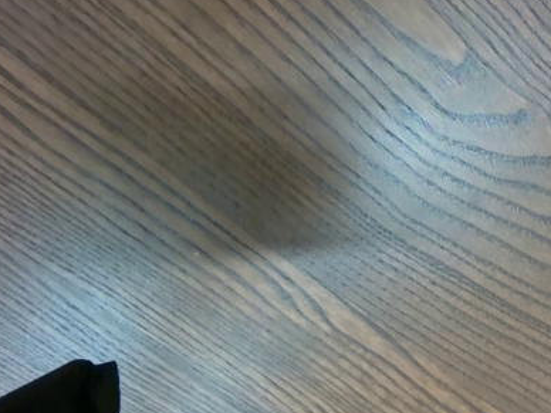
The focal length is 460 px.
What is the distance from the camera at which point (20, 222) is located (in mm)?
213

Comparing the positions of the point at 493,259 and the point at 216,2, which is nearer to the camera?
the point at 216,2

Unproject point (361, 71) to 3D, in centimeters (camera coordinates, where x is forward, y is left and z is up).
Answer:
(19.8, -3.7, 5.8)

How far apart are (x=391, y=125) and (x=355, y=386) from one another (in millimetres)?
136

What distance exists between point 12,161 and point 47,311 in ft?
0.23

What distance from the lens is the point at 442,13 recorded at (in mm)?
191

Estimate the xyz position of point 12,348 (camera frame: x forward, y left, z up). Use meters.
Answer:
(0.229, 0.123, -0.067)

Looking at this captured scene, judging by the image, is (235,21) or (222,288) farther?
(222,288)

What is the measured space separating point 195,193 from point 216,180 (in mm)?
11

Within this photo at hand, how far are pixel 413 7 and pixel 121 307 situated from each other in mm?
187

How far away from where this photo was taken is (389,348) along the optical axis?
231 millimetres

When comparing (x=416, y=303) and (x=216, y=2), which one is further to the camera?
(x=416, y=303)

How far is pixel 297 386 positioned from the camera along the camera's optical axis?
0.775 ft

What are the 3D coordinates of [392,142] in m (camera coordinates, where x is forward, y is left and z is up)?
(0.205, -0.053, 0.029)

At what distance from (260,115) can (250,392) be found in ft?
0.46

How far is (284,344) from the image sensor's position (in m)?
0.23

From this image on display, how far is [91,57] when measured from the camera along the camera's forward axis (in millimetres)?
196

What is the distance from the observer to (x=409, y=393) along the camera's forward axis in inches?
9.37

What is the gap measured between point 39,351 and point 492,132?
9.30 inches

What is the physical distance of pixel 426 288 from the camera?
223mm

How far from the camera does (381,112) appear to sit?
7.95 inches
